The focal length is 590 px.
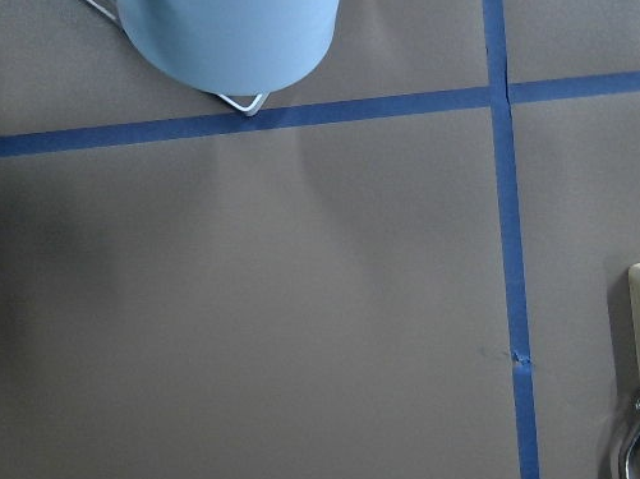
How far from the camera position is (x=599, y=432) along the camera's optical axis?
0.297 metres

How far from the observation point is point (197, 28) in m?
0.175

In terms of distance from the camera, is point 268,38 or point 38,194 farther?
point 38,194

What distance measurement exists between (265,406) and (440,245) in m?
0.118

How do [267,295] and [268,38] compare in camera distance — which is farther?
[267,295]

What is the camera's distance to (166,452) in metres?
0.293

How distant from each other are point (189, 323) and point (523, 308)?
166mm

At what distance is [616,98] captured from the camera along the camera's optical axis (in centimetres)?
29.3

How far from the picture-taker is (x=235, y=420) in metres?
0.294

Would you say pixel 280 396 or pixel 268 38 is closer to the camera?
pixel 268 38

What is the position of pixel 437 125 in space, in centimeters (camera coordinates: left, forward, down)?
(-5.7, 29.3, -5.5)

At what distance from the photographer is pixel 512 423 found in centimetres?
29.6

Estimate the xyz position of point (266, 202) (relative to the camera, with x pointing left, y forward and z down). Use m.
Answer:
(0.026, 0.292, -0.018)

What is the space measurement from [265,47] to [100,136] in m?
0.142

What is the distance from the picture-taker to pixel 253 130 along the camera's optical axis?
29.2cm

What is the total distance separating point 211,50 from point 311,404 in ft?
0.597

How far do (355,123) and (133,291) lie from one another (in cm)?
13.7

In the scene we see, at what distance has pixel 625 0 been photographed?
292mm

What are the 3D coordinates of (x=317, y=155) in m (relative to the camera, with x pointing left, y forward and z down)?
(0.001, 0.292, -0.041)

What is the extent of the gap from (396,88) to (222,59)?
13.0 centimetres

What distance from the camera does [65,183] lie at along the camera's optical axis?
0.954 ft
